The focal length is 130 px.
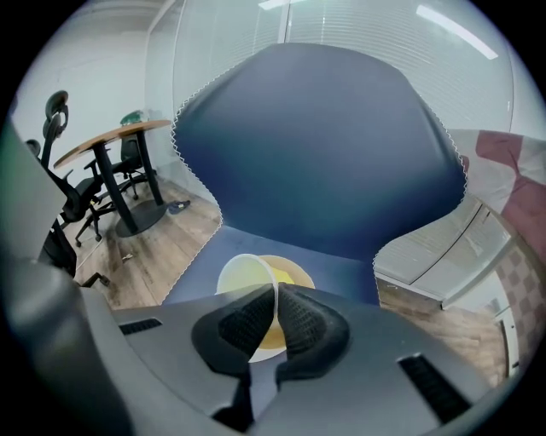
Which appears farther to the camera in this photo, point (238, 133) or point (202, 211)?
point (202, 211)

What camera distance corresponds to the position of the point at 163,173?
154.4 cm

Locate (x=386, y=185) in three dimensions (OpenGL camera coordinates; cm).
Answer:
(16.5, 5.3, -15.9)

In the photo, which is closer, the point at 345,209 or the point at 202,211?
the point at 345,209

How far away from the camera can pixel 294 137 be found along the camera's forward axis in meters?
0.169

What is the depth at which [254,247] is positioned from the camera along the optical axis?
0.900ft

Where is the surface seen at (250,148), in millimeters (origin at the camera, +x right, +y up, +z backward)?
(-42, 113, -187)

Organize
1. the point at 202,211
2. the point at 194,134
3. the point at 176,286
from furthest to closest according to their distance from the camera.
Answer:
the point at 202,211, the point at 176,286, the point at 194,134

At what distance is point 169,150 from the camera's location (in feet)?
3.825

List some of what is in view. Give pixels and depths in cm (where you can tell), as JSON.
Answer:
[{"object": "white cup", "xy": [244, 273]}, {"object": "yellow saucer", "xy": [296, 278]}, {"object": "blue chair", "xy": [325, 152], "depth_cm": 17.0}]

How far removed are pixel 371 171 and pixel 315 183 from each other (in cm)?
8.8

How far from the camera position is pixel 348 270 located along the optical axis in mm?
246

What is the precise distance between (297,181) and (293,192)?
0.75 inches

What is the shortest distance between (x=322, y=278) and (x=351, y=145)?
0.764 feet

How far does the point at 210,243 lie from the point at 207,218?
0.877 metres

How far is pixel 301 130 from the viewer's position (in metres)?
0.163

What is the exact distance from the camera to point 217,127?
16.9 cm

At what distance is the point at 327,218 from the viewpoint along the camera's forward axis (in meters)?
0.222
